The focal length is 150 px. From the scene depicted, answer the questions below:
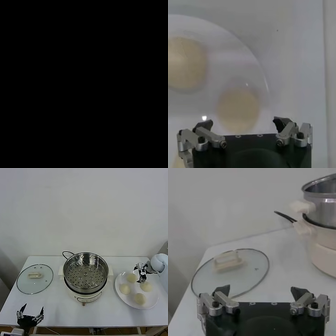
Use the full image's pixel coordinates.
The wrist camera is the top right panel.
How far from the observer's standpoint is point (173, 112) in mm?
237

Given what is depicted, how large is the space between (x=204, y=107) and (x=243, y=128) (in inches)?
3.42

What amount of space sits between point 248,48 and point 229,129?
0.526 ft

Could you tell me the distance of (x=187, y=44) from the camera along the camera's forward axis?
246 mm

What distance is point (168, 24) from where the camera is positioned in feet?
0.745

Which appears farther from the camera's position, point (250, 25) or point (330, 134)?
point (330, 134)

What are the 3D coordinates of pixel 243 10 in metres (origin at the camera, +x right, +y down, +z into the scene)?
(-0.018, -0.153, 0.315)

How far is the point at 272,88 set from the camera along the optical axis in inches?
13.56

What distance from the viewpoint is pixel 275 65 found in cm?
35.1

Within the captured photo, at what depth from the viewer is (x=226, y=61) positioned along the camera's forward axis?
0.920ft

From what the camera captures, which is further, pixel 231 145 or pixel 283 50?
pixel 283 50

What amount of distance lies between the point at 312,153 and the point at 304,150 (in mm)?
290

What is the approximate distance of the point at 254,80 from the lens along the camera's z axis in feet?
1.002

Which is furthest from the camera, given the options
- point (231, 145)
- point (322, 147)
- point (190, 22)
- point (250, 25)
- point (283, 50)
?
point (322, 147)

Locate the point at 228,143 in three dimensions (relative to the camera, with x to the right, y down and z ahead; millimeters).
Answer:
(-24, 59, 148)

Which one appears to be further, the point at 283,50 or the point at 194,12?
the point at 283,50

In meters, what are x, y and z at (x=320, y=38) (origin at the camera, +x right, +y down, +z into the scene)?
(0.182, -0.122, 0.427)

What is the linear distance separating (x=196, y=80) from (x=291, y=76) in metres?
0.224

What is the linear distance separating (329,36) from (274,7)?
191 millimetres

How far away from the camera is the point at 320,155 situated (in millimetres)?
407

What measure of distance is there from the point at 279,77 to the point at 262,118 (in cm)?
10.5

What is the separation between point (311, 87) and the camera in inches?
15.96

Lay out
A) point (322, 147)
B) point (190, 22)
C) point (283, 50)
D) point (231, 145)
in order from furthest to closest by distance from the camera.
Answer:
point (322, 147) > point (283, 50) > point (190, 22) > point (231, 145)
